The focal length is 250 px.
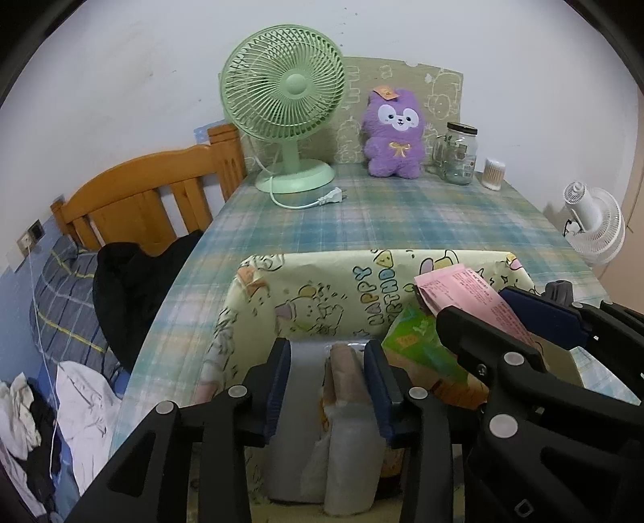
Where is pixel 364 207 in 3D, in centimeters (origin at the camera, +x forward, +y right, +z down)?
(39.9, 6.7, -12.3)

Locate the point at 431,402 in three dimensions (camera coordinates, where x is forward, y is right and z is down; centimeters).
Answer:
(6.8, 3.5, 3.9)

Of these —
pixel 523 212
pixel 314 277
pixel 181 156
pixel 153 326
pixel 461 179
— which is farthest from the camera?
pixel 181 156

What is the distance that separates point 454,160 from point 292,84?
0.381 m

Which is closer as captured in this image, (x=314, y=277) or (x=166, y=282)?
(x=314, y=277)

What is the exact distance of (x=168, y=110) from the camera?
1.438ft

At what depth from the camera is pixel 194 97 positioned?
0.429 metres

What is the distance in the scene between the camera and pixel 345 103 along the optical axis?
47.2 cm

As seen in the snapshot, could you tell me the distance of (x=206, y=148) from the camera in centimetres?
50.5

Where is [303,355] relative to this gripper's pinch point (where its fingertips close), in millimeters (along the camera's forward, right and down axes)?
(68, -17, 27)

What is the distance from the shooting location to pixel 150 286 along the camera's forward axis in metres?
0.588

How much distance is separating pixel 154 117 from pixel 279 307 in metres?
0.686

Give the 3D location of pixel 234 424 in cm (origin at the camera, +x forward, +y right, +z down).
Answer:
(6.3, -2.7, 4.3)

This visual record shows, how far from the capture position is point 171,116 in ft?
1.483

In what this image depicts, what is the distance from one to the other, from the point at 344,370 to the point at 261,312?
2.89 inches

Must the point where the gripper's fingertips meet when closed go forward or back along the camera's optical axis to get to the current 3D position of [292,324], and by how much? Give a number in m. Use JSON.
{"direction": "forward", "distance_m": 0.059}

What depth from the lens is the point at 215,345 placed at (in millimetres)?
110

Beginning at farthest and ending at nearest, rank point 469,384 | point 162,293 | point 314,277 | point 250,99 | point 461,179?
point 162,293 > point 461,179 > point 250,99 > point 314,277 > point 469,384

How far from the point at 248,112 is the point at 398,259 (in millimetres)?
334

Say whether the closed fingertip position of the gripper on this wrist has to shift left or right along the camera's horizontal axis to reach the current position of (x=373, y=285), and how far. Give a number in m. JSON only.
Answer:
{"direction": "right", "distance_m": 0.032}

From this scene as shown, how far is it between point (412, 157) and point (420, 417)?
0.529m

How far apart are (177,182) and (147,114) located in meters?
0.241

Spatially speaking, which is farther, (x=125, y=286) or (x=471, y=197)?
(x=125, y=286)

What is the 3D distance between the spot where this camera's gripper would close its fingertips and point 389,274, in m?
0.063

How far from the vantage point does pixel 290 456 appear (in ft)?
0.470

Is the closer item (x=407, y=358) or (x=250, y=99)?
(x=407, y=358)

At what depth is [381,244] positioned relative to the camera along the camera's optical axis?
1.057 feet
